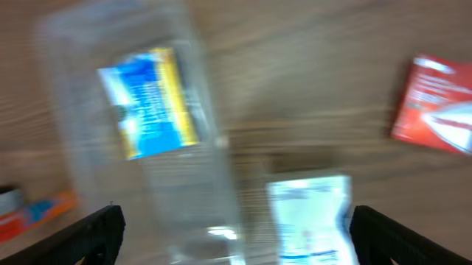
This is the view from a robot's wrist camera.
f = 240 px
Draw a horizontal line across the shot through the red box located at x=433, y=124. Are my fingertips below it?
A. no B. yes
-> B
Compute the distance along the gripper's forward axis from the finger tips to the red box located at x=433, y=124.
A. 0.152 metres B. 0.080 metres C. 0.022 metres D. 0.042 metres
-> A
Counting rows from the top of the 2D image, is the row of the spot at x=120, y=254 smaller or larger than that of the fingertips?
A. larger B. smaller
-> A
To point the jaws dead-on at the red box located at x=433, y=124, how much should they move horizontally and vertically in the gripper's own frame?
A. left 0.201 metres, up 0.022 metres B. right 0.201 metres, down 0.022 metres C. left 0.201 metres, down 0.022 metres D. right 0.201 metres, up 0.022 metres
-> B
